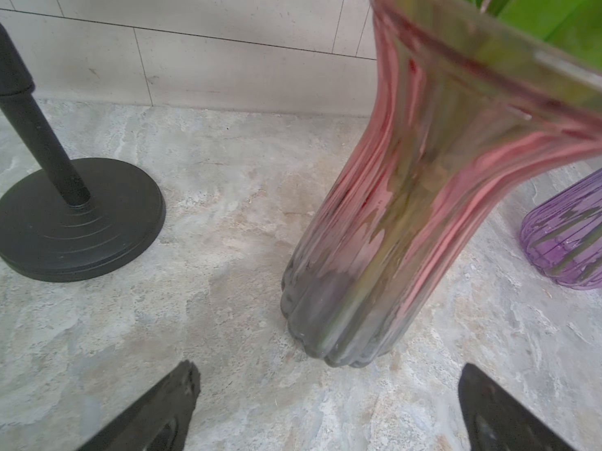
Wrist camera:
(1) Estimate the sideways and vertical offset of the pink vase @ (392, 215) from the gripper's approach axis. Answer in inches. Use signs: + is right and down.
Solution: [1.1, -1.3]
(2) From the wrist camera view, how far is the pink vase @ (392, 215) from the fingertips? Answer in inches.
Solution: 2.5
